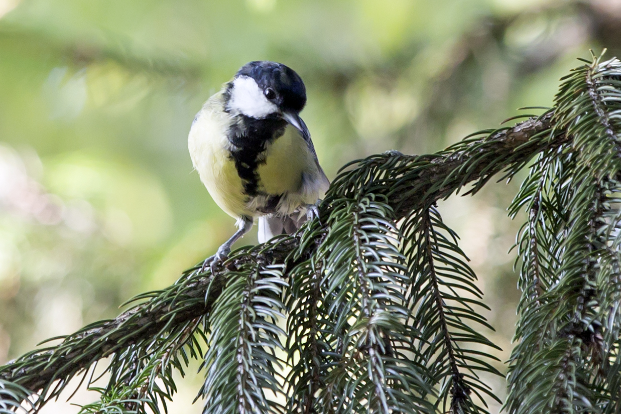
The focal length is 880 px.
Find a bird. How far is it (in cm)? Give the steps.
Position in the image: (258, 153)
Opposite edges: (252, 61), (263, 241)
Span in the image = √((263 - 252)² + (241 - 61)²) = 180 px
Actual span ≈ 7.4 cm
Depth = focal length × actual span / span in the image = 880 × 7.4 / 180 = 36.2 cm
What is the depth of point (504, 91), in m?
0.418
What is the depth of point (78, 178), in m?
0.473
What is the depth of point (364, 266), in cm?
22.4
